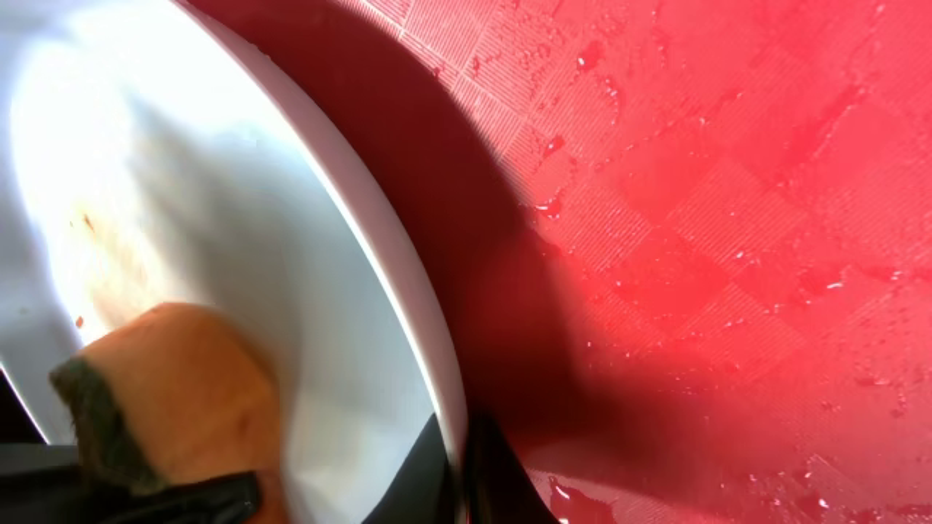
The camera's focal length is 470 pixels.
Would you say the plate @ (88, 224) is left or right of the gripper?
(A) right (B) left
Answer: B
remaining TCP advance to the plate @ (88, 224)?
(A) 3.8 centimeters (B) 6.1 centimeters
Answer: B
